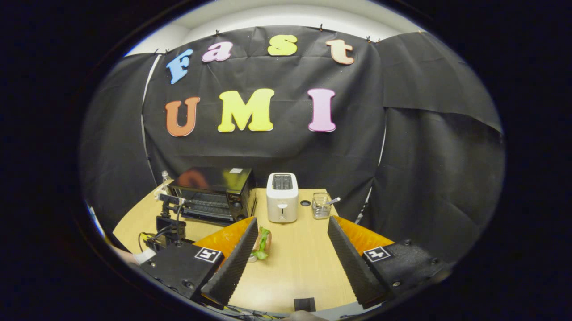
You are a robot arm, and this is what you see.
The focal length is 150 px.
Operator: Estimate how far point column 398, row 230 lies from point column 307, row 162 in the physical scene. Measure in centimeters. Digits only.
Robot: 75.3
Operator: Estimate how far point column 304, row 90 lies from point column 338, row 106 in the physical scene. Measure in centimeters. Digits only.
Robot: 22.8
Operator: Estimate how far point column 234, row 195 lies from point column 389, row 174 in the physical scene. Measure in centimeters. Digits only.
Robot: 84.1
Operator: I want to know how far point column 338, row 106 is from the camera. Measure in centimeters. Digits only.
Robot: 74.2
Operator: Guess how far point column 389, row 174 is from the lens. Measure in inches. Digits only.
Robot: 28.0
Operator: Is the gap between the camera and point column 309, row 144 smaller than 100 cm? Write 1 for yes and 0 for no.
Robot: 1
